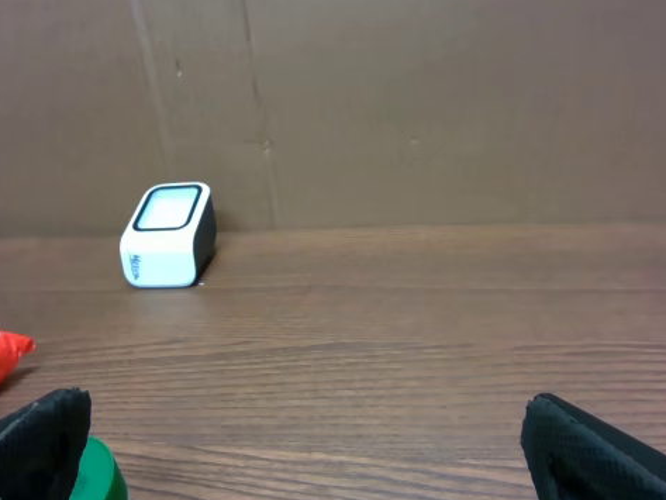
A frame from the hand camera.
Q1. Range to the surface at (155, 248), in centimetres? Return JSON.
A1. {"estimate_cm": 50}

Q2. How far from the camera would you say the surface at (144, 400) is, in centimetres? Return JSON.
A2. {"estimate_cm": 36}

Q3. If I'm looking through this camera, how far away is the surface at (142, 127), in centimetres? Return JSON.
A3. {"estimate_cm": 61}

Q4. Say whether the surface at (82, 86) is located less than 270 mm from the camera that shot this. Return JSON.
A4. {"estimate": false}

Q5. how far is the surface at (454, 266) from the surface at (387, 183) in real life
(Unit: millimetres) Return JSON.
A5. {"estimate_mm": 150}

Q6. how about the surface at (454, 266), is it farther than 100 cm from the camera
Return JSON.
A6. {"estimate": false}

